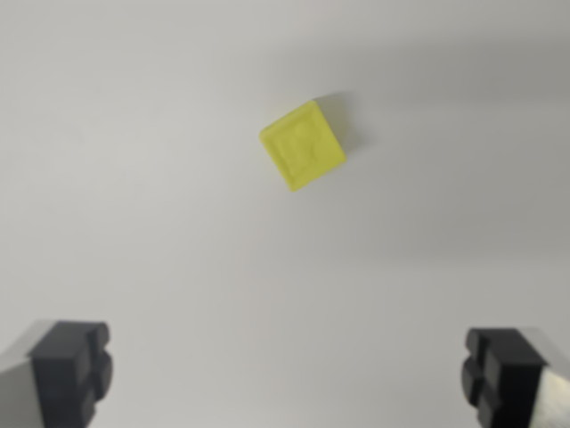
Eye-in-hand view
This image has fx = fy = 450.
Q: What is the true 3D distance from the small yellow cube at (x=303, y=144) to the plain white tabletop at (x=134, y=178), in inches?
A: 7
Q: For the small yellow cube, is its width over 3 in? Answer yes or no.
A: no
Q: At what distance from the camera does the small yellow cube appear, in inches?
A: 14
